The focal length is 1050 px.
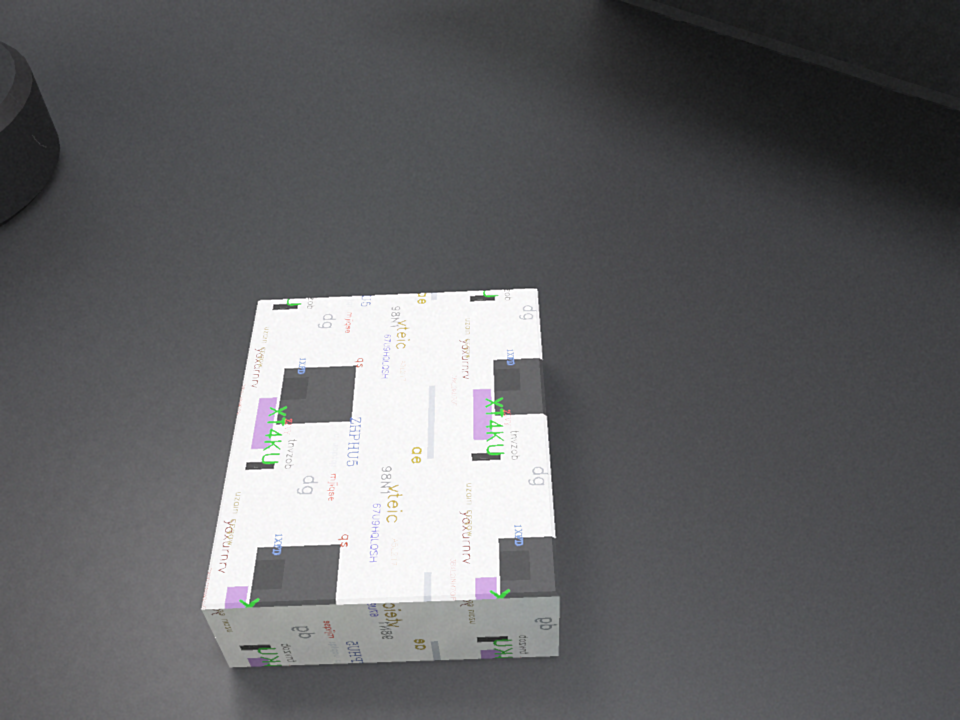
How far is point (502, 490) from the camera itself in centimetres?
23.1

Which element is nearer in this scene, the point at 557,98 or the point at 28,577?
the point at 28,577

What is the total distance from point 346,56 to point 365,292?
134 millimetres

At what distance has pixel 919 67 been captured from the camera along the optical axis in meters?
0.353

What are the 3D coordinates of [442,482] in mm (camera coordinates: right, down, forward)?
(-8, 27, 233)

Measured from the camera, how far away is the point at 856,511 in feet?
0.839

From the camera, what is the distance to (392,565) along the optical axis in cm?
22.0

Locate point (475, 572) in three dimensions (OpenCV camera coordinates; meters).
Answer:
(-0.001, 0.044, 0.218)

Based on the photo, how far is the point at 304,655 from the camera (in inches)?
9.10

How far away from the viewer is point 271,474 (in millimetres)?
237

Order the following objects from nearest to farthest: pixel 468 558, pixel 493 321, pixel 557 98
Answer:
pixel 468 558
pixel 493 321
pixel 557 98

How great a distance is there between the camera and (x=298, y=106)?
0.385 metres

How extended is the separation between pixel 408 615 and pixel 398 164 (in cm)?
18.5

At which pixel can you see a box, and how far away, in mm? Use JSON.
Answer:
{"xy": [388, 485], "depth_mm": 234}

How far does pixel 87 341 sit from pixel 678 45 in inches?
9.50

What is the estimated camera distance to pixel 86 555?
0.257 meters

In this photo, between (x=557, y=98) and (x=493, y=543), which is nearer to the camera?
(x=493, y=543)
